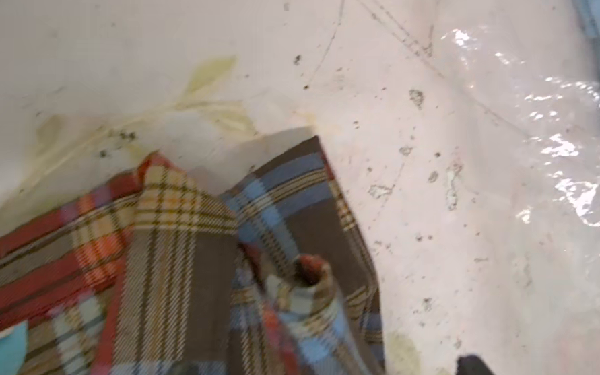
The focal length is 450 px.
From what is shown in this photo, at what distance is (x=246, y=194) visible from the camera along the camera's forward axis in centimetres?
19.6

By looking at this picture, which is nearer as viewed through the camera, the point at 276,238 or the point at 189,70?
the point at 276,238

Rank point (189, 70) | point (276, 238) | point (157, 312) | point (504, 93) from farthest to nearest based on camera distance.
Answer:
point (504, 93), point (189, 70), point (276, 238), point (157, 312)

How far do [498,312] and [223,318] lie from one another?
15.4 centimetres

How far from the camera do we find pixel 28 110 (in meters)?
0.205

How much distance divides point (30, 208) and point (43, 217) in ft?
0.083

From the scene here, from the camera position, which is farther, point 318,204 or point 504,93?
point 504,93

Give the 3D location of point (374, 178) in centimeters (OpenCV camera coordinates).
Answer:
(3.9, -0.5, 23.1)

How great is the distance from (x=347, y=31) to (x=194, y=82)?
0.080 m

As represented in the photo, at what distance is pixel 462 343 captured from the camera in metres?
0.244

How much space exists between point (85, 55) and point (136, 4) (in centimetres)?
3.2

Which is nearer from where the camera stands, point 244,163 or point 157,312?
point 157,312

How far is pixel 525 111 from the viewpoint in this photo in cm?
24.2

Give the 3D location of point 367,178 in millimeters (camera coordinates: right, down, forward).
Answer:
(35, -6, 231)

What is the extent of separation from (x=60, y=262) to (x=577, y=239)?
0.257m

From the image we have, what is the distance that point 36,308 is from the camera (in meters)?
0.179

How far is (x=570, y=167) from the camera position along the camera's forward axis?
24.9 cm

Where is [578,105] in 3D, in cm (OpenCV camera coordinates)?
(16.1, -4.5, 24.7)

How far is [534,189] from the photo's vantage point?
0.807ft

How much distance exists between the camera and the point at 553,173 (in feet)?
0.812

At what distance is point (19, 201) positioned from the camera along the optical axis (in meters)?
0.207

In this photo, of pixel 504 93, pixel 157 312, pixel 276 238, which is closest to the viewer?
pixel 157 312

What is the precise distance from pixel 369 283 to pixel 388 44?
0.114 meters
